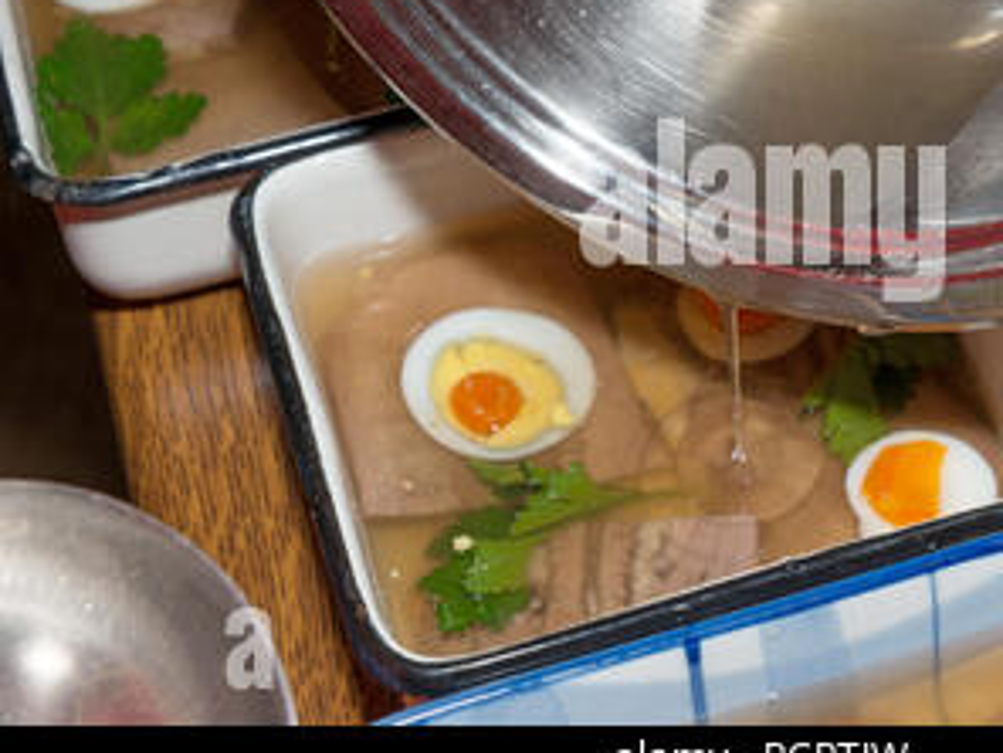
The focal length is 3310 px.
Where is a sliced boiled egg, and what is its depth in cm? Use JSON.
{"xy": [499, 381], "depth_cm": 73.4}
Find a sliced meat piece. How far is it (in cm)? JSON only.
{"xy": [672, 557], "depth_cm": 70.1}
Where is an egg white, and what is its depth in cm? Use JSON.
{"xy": [506, 334], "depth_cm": 74.4}
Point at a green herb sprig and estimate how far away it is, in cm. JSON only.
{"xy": [506, 541], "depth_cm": 70.3}
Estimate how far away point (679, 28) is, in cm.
65.3
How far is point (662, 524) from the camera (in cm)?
71.0
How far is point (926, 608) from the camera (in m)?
0.640
